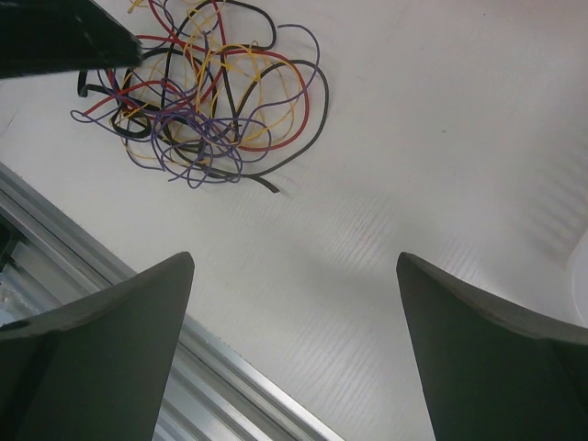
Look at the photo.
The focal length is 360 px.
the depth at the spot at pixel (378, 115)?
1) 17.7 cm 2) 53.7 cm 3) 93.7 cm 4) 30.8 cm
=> 4)
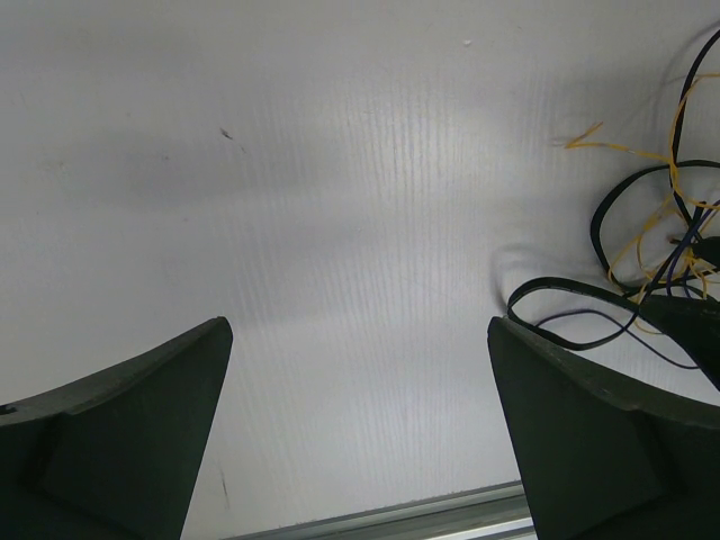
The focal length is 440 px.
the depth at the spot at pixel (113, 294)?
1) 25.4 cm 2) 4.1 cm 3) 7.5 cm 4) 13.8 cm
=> 1)
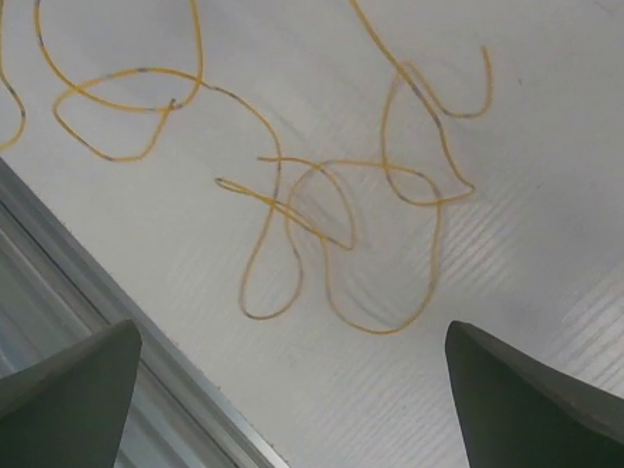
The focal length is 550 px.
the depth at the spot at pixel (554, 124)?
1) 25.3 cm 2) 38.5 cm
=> 1)
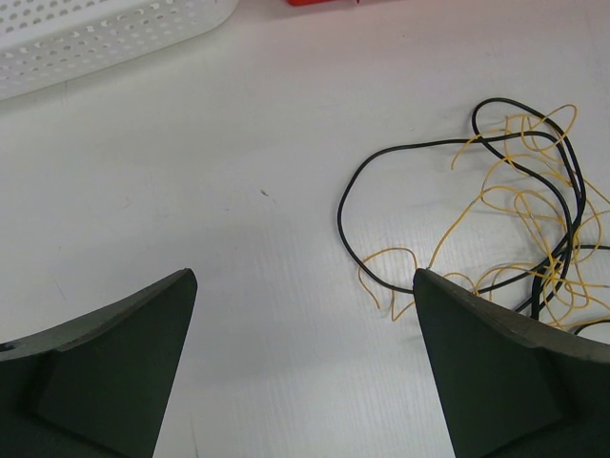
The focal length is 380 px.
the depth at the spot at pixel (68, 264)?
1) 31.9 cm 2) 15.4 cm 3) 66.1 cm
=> 1)
